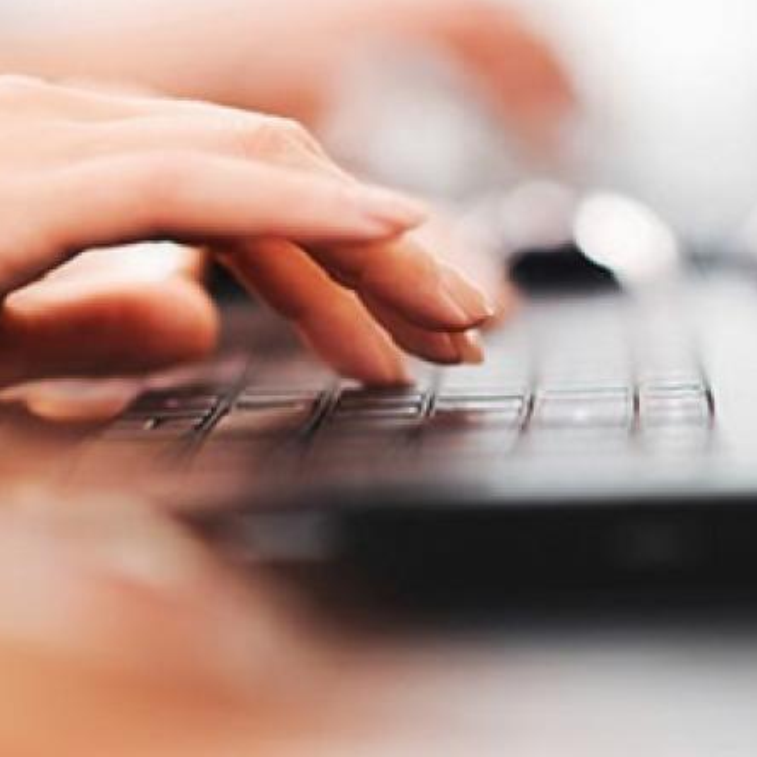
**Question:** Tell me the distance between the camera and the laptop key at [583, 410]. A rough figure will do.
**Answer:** 51 cm

